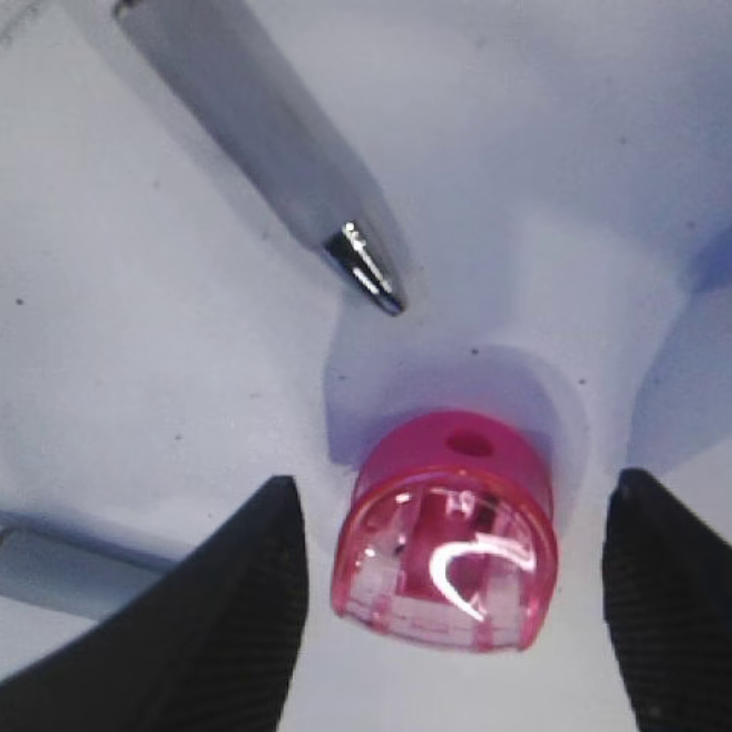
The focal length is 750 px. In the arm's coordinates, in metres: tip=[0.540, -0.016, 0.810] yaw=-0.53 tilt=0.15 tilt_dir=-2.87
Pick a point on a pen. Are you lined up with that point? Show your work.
Pen: at (195, 49)
Spot straight below the gripper: (449, 493)
Error right in the image ≈ -0.033 m
Error up in the image ≈ 0.065 m
Image right, in the arm's axes = (cos(yaw), sin(yaw)) = (cos(-0.53), sin(-0.53)) = (0.863, -0.506)
Image up, in the arm's axes = (-sin(yaw), cos(yaw)) = (0.506, 0.863)
Move = error right × image right + error up × image up = -0.033 × (0.863, -0.506) + 0.065 × (0.506, 0.863) = (0.004, 0.073) m
New position = tip + move = (0.540, -0.016) + (0.004, 0.073) = (0.544, 0.057) m
Distance to move = √(0.004² + 0.073²) = 0.073 m
Lined up (within 0.02 m)? 0.073 ≥ 0.02, so no
